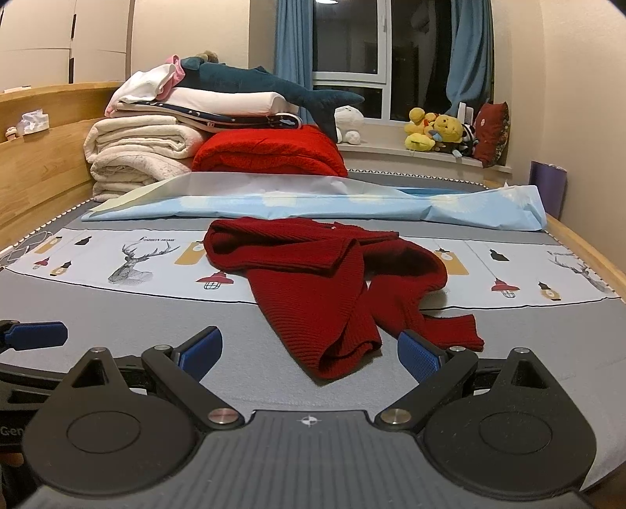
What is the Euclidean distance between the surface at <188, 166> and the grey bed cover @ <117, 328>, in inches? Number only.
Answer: 32.5
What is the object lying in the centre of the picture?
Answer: It is a red knitted sweater.
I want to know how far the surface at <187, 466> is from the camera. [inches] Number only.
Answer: 1.6
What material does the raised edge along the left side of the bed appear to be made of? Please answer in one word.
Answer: Wood
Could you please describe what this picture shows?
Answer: The picture shows a robotic gripper in front of a bed on which a garment lies spread out, with folded bedding stacked behind it and plush toys on a windowsill.
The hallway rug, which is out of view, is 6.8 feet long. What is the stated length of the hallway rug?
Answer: The hallway rug is stated to be 6.8 feet long.
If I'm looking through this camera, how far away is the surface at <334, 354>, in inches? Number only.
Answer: 14.8
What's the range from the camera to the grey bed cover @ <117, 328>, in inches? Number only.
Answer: 16.9
